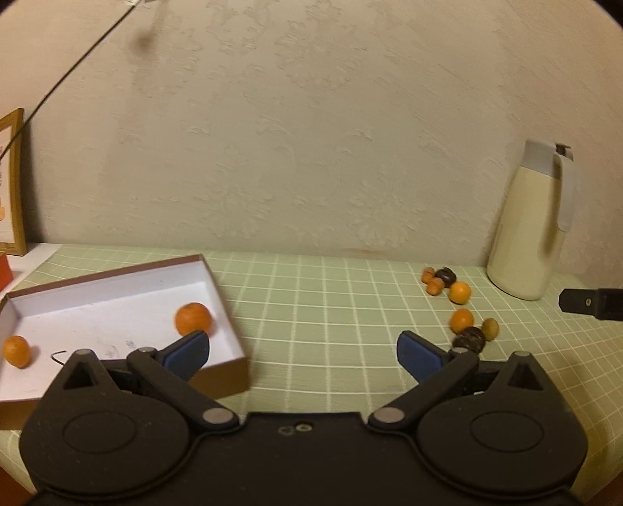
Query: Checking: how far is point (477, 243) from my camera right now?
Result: 50.2 centimeters.
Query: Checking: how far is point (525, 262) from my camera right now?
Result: 37.7 centimeters.
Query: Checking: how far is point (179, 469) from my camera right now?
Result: 4.2 centimeters.
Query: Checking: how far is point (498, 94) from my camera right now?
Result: 37.1 centimeters.
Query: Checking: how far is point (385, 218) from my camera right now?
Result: 48.9 centimeters.
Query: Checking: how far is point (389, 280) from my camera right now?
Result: 43.9 centimeters.
